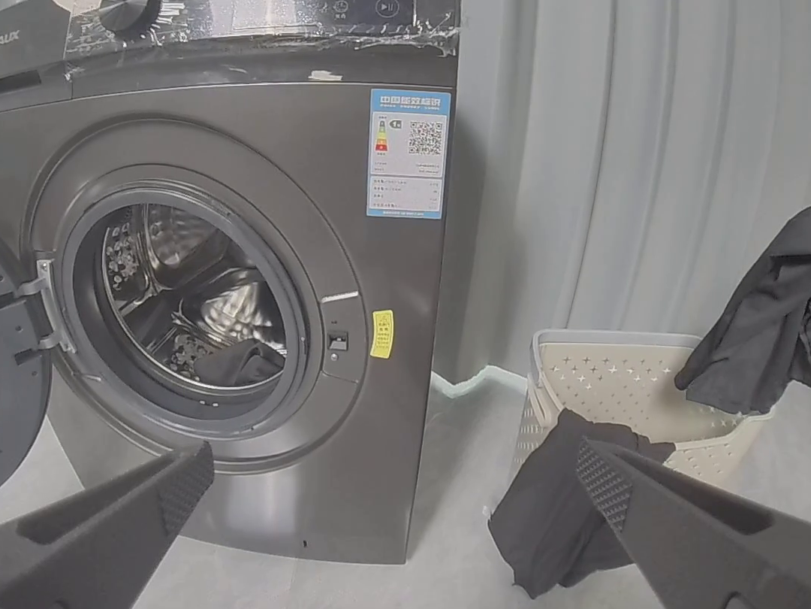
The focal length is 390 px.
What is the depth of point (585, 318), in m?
1.007
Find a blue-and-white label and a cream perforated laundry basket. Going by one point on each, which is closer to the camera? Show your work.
Blue-and-white label: pixel (405, 122), depth ≈ 31.8 cm
Cream perforated laundry basket: pixel (615, 379), depth ≈ 65.9 cm
Compare the depths: 31.8 < 65.9
Closer to the camera: blue-and-white label
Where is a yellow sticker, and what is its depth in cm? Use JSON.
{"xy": [380, 314], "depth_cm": 37.9}
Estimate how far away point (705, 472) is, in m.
0.435
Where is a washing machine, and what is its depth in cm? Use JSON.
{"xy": [209, 146], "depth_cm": 33.7}
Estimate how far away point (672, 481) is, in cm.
6.6
